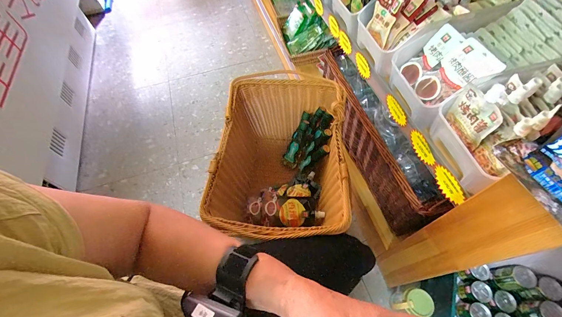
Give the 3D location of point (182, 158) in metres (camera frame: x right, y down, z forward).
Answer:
(-0.481, -0.001, 1.238)

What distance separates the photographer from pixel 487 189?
0.394 meters

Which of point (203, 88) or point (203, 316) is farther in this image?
point (203, 88)

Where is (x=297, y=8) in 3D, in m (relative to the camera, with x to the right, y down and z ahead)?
(0.076, -0.708, 1.200)

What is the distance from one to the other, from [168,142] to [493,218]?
1286mm

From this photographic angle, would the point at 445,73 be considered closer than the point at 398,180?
Yes

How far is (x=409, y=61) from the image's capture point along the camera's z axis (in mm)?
612

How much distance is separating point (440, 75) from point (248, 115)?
21.17 inches

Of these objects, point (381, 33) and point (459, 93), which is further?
point (381, 33)

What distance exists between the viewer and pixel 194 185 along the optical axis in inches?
46.68

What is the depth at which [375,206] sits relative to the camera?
2.945ft

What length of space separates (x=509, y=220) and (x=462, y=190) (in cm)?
13.6

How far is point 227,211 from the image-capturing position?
677 millimetres

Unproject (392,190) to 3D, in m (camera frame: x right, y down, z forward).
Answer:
(0.333, 0.096, 0.761)

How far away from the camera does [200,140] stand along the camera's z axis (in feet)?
4.249

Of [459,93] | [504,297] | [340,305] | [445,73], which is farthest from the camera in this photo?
[504,297]

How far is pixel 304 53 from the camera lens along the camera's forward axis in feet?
3.870

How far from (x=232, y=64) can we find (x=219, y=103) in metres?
0.283

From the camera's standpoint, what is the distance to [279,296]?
23.7 centimetres

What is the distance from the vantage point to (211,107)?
1.375 m

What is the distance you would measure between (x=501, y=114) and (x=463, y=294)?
0.535 metres

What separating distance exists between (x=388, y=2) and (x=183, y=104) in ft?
3.782

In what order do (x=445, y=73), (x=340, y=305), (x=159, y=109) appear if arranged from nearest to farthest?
(x=340, y=305), (x=445, y=73), (x=159, y=109)
